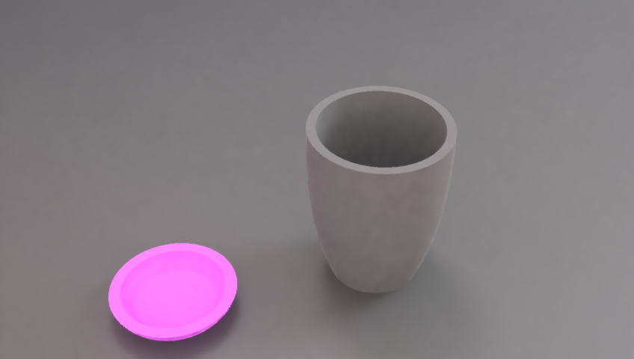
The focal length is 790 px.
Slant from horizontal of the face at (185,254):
65 deg
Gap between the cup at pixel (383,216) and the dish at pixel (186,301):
39 millimetres
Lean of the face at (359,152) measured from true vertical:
5 deg
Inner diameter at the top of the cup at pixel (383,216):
53 millimetres
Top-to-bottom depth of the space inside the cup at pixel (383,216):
68 millimetres
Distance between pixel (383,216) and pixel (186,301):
97 millimetres
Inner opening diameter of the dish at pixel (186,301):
45 millimetres
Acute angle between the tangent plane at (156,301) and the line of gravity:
90 deg
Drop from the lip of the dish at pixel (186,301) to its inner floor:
8 millimetres
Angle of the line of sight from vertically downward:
51 deg
